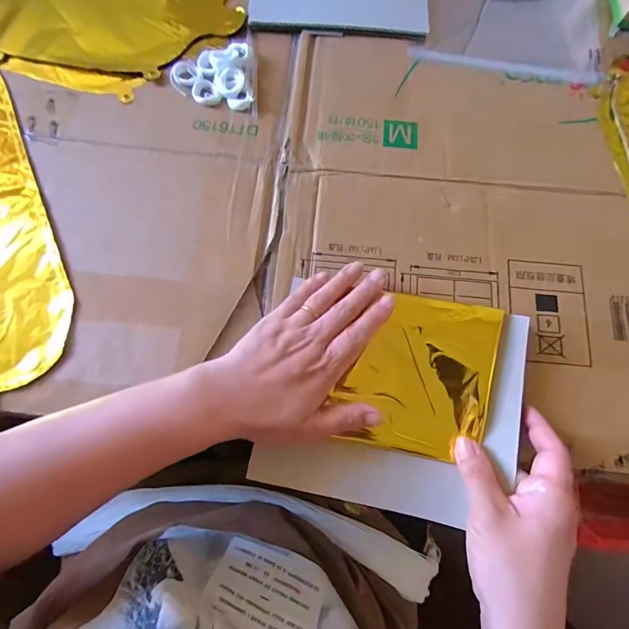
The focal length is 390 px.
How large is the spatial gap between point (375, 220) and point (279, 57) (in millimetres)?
225

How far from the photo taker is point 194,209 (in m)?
0.356

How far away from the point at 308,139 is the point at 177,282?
18.8cm

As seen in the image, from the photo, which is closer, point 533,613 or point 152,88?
point 533,613

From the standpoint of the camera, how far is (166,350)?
0.315 metres

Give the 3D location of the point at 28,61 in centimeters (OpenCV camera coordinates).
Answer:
(-30.5, -27.0, 41.2)

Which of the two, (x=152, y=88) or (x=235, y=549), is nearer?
(x=235, y=549)

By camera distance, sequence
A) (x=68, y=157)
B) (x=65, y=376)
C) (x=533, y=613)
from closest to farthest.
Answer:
(x=533, y=613) → (x=65, y=376) → (x=68, y=157)

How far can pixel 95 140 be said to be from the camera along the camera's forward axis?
1.262 feet

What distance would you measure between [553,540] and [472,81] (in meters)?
0.420

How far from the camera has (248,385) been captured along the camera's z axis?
0.259m

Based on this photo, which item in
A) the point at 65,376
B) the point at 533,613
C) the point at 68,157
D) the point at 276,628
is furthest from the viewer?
the point at 68,157

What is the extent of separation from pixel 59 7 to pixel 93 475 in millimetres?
508

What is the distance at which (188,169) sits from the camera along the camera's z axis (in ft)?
1.213

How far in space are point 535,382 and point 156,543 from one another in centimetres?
32.3

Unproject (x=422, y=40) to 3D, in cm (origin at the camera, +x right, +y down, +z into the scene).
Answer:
(12.0, -30.4, 42.9)

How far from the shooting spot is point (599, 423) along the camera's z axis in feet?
1.011

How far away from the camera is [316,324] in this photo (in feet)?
0.946

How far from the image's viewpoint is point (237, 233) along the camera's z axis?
0.347m

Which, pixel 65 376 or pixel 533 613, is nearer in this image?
pixel 533 613

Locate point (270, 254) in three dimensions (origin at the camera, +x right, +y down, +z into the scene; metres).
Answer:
(-0.039, -0.053, 0.343)

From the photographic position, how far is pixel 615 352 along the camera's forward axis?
0.321 m

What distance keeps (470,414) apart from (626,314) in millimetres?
171
